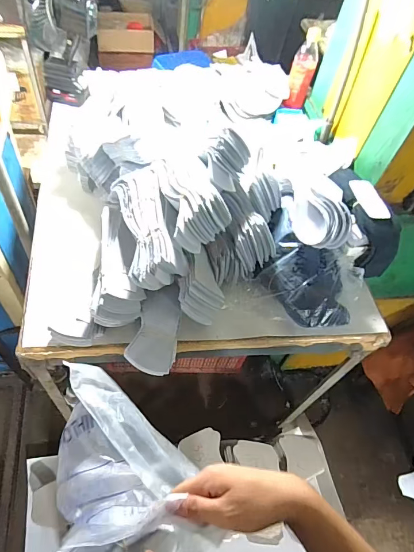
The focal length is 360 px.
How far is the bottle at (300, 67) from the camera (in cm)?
104.3
